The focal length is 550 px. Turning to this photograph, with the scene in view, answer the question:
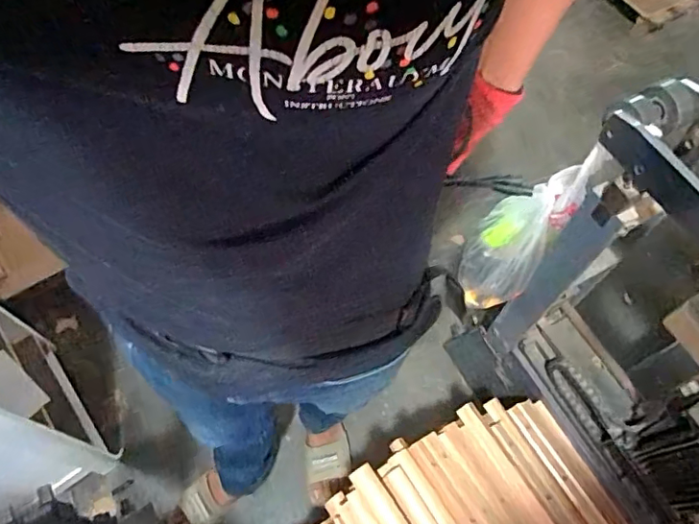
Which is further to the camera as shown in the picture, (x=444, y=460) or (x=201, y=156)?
(x=444, y=460)

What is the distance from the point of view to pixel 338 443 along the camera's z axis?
4.104ft

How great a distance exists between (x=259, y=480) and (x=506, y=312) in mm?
645

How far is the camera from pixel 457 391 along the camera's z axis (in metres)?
1.32

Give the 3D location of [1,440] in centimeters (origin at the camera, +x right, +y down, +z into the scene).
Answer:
(-54.0, 27.8, 85.3)

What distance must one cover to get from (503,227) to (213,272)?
56.5cm

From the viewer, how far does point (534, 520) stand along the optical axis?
82.4cm

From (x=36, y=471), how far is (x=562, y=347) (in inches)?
35.19

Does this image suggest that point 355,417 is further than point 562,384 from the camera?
Yes

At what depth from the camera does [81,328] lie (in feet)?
4.54

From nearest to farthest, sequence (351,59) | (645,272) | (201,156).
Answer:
(351,59) < (201,156) < (645,272)

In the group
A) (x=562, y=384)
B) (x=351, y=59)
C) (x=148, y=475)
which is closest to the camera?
(x=351, y=59)

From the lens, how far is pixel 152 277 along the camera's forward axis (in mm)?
312

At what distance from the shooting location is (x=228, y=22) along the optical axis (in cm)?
15.7

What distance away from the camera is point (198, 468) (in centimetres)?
121.3

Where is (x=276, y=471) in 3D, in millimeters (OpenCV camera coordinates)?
(-167, 479, 1246)

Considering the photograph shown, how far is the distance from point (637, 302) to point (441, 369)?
558 millimetres

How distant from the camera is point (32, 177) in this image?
27.7 cm

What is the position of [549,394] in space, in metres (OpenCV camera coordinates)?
(0.346, 0.229, 0.936)

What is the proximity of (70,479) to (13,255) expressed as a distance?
56.7cm

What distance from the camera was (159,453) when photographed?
1.30 m

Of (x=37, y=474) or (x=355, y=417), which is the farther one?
(x=355, y=417)

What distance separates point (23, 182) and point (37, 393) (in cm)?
93.7
